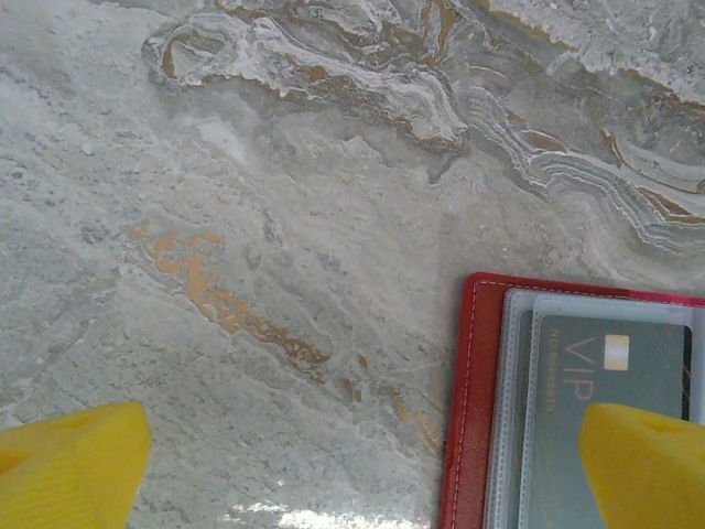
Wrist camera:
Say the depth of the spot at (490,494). About 0.140 m
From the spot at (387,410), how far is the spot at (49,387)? About 0.101 m
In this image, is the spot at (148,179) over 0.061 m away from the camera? Yes
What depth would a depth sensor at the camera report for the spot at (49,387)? About 0.126 m
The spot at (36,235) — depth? About 0.127 m
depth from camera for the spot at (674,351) About 0.143 m
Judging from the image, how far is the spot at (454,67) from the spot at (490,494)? About 0.142 m
